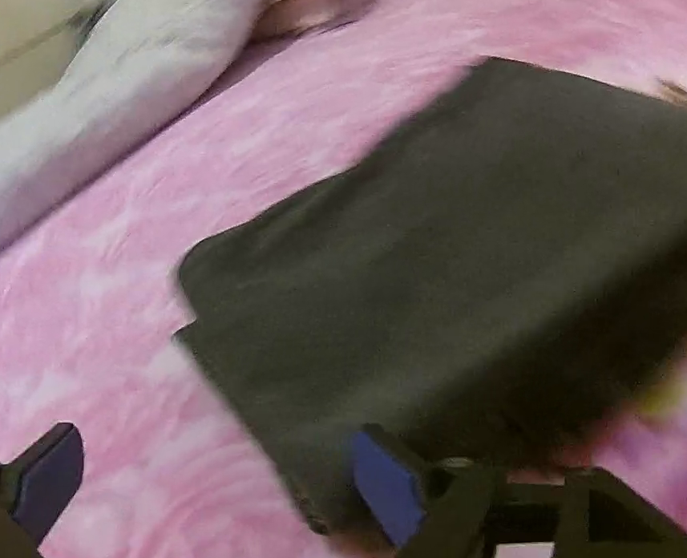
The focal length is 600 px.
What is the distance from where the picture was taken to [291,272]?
31.2 centimetres

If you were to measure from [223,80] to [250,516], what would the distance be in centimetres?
89.5

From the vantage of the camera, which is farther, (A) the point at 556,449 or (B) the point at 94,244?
(B) the point at 94,244

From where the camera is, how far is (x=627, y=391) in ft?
0.731

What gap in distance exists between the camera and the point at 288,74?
870 millimetres

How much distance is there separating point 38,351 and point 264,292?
262mm

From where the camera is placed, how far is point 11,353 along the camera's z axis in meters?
0.469

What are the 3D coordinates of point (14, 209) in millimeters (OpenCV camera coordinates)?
(-433, -96, 709)

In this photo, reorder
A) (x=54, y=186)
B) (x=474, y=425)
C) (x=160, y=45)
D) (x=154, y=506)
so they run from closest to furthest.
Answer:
(x=474, y=425)
(x=154, y=506)
(x=54, y=186)
(x=160, y=45)

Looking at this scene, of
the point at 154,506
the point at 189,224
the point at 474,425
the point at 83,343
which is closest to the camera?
the point at 474,425

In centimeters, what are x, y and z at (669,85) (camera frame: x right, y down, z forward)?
(26.7, -15.1, 41.1)

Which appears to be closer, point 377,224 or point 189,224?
point 377,224

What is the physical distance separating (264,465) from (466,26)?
26.32 inches

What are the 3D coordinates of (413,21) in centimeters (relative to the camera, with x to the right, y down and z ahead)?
(11.9, -39.2, 86.2)

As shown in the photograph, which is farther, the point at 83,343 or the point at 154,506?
the point at 83,343

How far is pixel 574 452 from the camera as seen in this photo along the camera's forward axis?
8.43 inches

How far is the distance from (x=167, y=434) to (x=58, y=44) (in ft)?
7.138

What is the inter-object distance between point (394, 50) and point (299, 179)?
0.337 meters

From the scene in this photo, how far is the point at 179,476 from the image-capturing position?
276 millimetres

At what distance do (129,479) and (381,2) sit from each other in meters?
1.004

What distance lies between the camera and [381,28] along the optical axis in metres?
0.895

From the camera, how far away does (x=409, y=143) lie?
37.5 centimetres

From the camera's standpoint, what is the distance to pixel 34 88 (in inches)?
76.43
